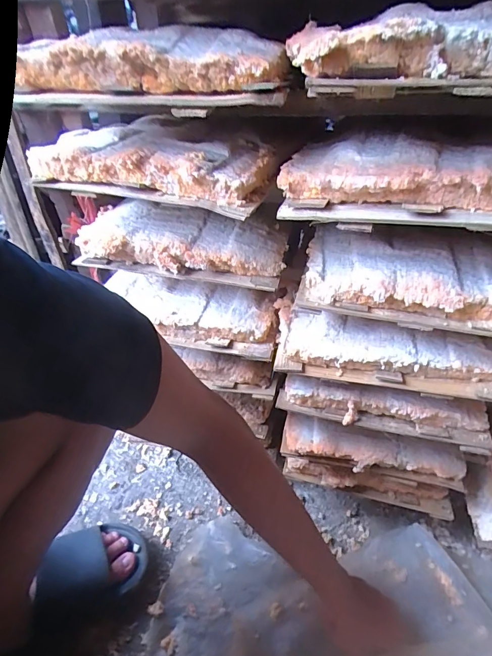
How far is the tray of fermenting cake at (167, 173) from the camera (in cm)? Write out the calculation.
Opposite edges: (28, 149), (266, 190)
Actual size ≈ 22.5 cm
Apparent size = √((266 − 28)² + (190 − 149)²) = 242 px
Focal length ≈ 380 px
Distance = focal length × actual size / apparent size = 380 × 22.5 / 242 = 35.3 cm
